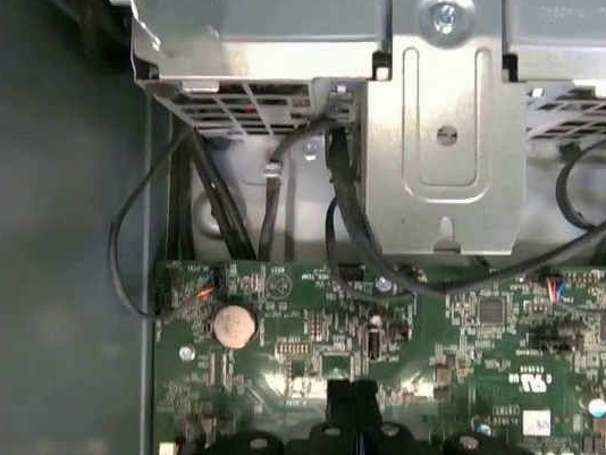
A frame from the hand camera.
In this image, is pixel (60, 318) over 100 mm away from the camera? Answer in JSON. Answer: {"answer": true}
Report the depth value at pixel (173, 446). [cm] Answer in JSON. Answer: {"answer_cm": 20.3}
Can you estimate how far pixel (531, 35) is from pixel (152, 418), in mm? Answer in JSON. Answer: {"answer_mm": 225}
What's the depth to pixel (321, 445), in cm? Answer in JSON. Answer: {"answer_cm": 10.1}
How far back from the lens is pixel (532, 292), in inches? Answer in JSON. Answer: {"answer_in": 8.4}
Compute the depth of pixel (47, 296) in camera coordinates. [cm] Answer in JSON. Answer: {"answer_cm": 14.1}
